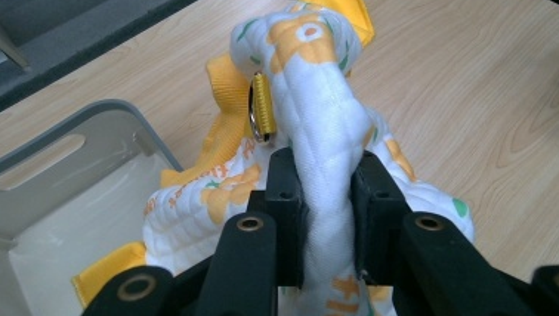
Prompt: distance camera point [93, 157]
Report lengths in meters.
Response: 0.333 meters

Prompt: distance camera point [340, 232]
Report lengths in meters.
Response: 0.080 meters

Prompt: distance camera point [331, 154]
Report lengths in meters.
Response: 0.082 meters

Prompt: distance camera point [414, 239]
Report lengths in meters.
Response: 0.064 meters

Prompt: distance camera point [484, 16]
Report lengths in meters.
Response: 0.443 meters

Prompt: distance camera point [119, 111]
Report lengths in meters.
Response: 0.306 meters

